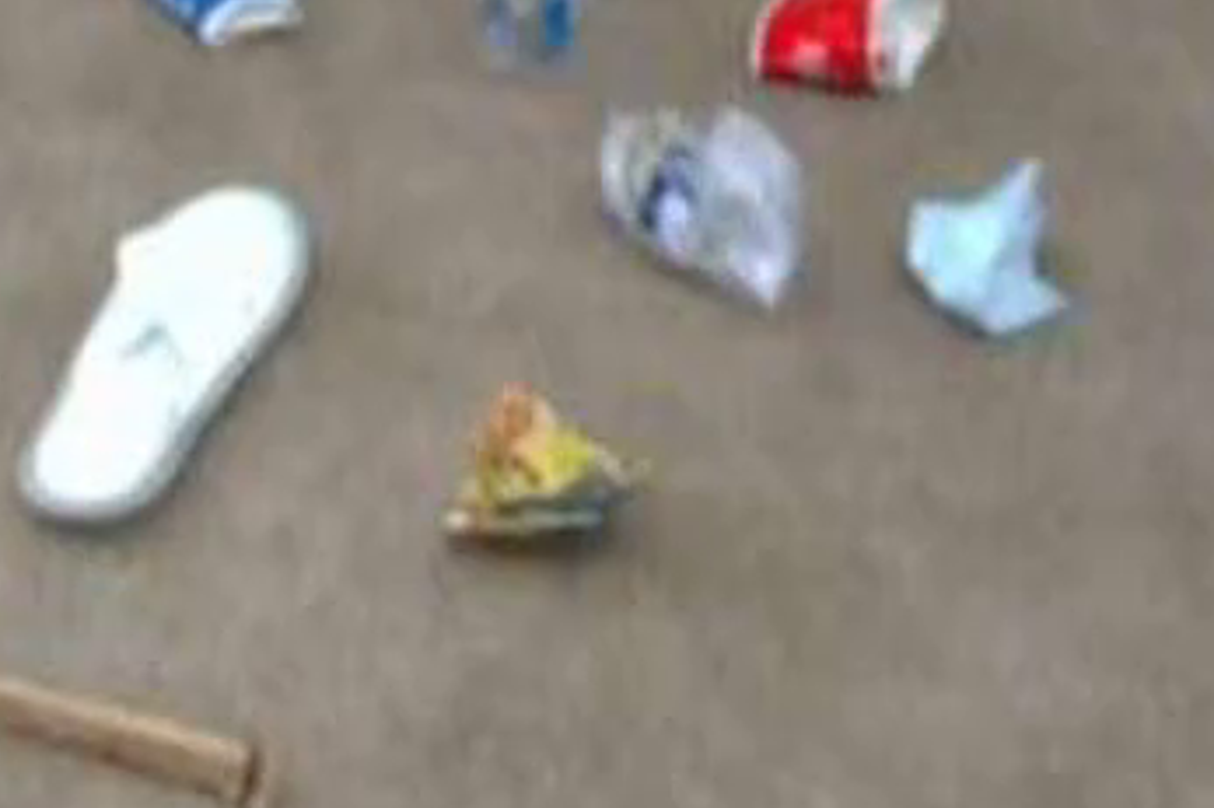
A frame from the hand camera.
1. Hey, how wide's the white slipper at x=215, y=278?
(A) 854 millimeters
(B) 193 millimeters
(C) 405 millimeters
(D) 91 millimeters
D
2. Depth to the white slipper at x=215, y=278, please.
(A) 1001 millimeters
(B) 545 millimeters
A
